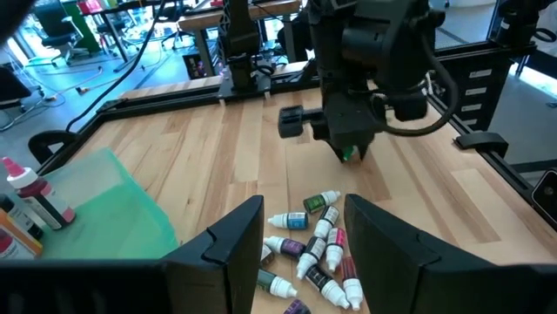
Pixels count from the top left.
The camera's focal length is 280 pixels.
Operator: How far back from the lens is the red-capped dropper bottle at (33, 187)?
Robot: Roughly 367 mm.
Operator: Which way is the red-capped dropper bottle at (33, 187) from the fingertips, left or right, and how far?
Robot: Estimate: 336 mm left.
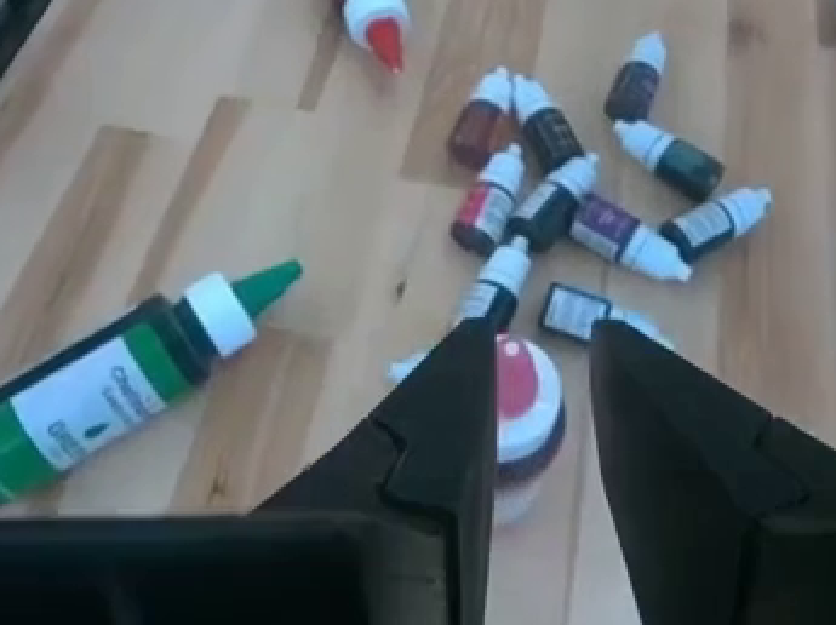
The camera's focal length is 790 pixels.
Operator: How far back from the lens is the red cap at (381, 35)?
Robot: Roughly 338 mm.
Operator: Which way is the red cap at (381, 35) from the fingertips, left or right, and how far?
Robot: Estimate: 48 mm left.
